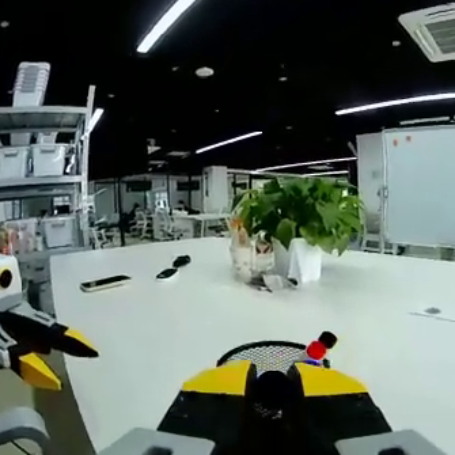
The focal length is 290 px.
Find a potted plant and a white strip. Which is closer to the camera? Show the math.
Potted plant: pixel (308, 216), depth ~ 72.3 cm
White strip: pixel (247, 135), depth ~ 540.0 cm
Compare the depths: 72.3 < 540.0
Closer to the camera: potted plant
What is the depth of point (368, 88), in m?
3.428
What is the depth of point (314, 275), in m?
0.829
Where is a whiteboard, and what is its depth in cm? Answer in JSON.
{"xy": [452, 175], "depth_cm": 111.4}
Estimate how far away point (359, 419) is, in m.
0.065
